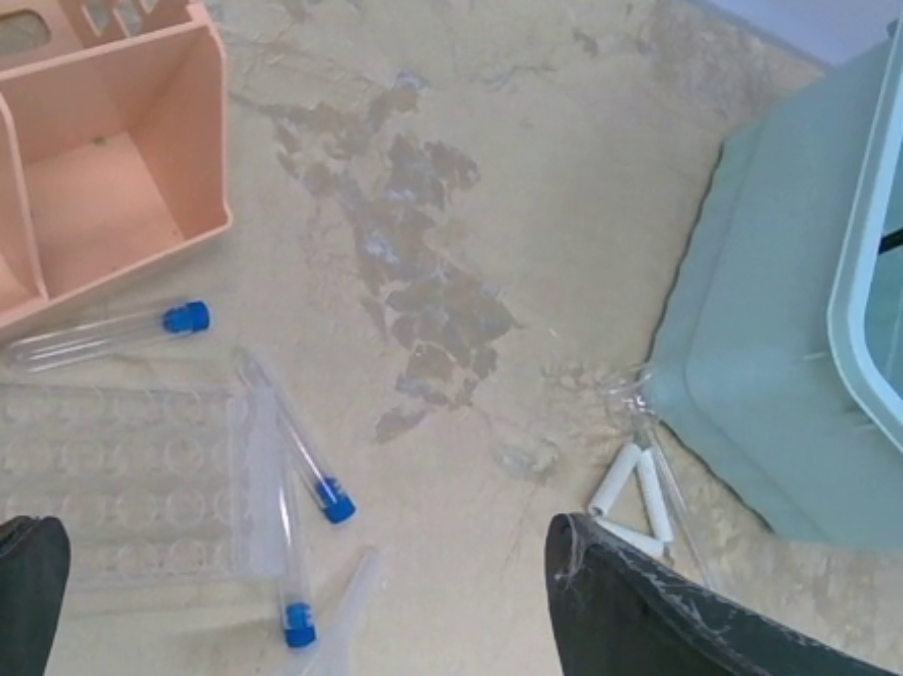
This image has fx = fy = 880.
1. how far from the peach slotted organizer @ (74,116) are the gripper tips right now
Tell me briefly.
0.234 m.
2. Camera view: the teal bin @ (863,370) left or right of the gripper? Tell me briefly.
Right.
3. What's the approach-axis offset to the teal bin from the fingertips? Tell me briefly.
0.187 m forward.
